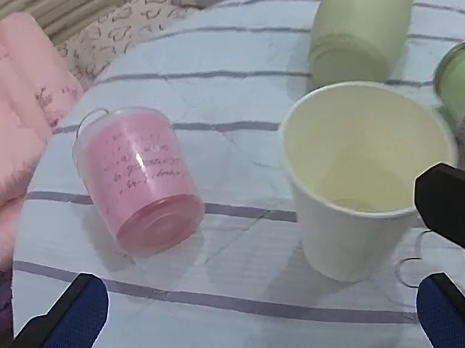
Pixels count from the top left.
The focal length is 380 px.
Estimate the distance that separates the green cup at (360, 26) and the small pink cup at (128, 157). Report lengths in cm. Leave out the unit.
17.1
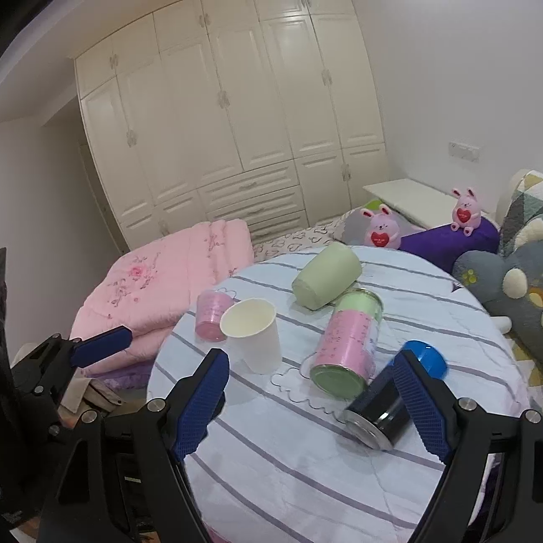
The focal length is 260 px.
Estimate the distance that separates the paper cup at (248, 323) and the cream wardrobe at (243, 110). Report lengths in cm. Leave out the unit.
181.7
